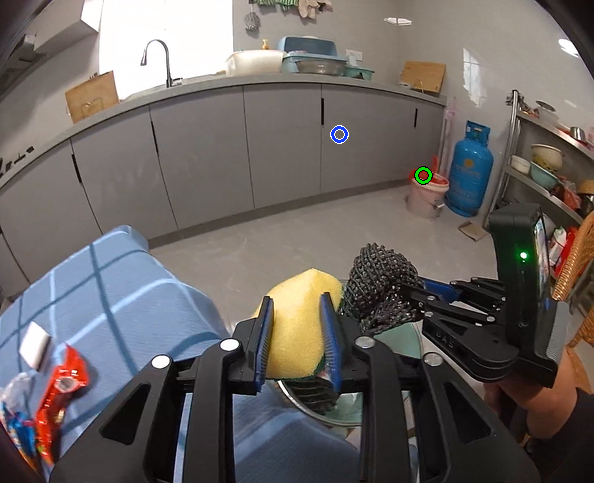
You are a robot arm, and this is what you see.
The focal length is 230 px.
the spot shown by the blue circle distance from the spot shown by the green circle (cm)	57.1
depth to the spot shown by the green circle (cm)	119.7
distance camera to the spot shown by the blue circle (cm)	116.2
